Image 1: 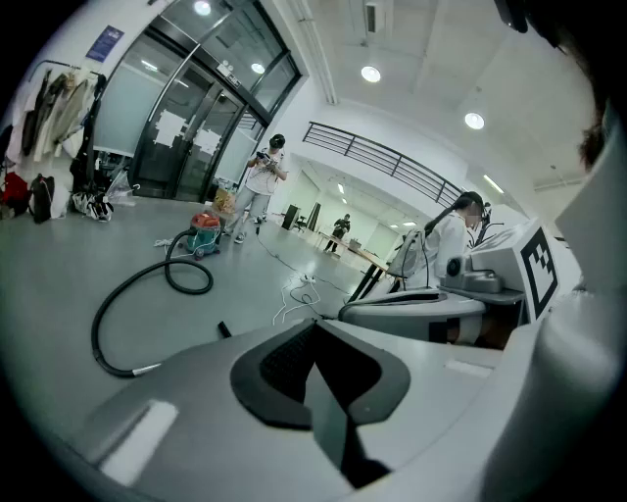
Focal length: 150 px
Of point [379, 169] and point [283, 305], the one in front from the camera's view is point [283, 305].
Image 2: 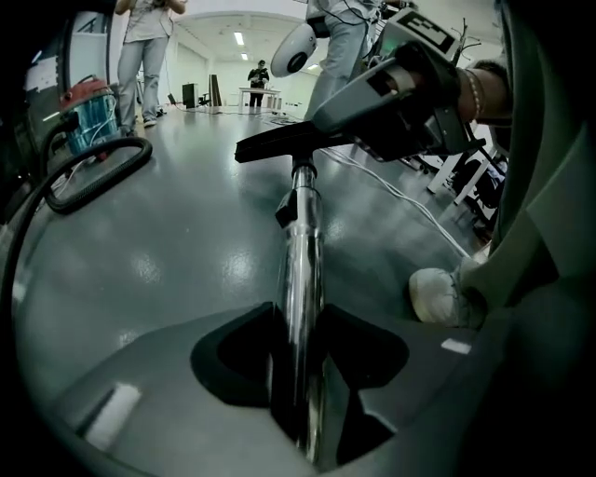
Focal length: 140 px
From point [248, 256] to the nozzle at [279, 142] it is 0.20 m.
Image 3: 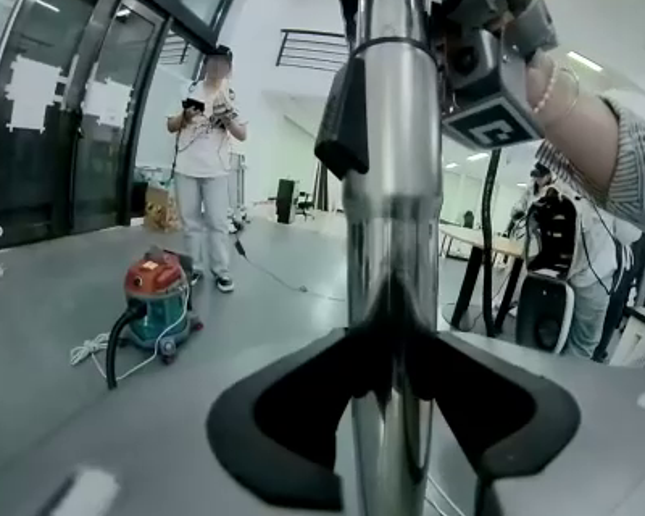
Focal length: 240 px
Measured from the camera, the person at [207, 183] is 1.71 m away.
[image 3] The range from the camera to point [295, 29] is 3.56 m.
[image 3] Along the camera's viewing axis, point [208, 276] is 2.11 m out.
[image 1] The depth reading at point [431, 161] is 3.31 m.
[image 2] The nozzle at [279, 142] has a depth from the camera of 0.22 m.
